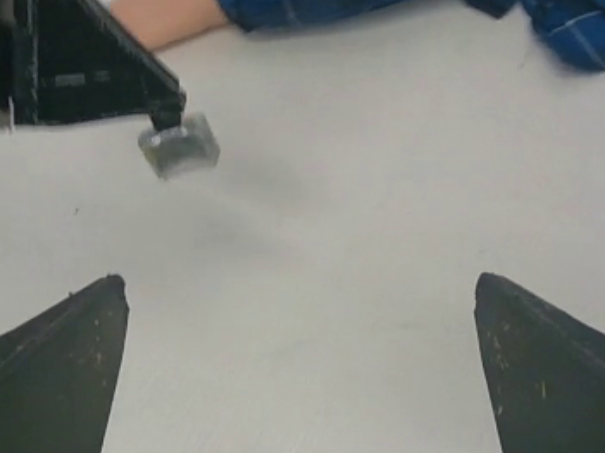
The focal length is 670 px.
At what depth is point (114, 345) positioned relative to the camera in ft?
0.467

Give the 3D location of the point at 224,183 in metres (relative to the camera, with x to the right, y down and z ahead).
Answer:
(-0.066, -0.037, 0.577)

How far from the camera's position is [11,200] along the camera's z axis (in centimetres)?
63.3

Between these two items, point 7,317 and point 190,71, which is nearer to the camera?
point 7,317

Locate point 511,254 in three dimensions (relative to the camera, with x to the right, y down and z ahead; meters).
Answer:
(0.148, 0.019, 0.476)

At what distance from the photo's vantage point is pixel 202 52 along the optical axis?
0.667m

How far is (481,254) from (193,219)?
23.6 centimetres

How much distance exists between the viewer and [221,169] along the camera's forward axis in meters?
0.585

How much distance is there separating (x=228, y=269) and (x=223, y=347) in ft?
0.210

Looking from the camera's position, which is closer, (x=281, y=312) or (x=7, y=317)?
(x=281, y=312)

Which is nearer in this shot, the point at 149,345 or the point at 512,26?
the point at 149,345

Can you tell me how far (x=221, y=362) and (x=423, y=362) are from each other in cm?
14.6

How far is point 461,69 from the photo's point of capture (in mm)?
571

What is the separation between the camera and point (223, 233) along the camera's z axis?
1.808 ft

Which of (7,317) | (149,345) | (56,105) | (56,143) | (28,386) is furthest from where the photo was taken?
(56,143)

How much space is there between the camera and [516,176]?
0.506m

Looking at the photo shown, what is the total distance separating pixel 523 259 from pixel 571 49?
0.193 metres

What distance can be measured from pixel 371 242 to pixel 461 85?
0.163m

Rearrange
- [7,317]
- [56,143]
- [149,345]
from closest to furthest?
[149,345] < [7,317] < [56,143]

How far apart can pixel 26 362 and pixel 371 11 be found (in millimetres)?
591

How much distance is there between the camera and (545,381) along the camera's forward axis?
0.346ft

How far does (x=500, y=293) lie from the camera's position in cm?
13.0

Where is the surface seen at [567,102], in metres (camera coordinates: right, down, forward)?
(0.210, -0.098, 0.526)
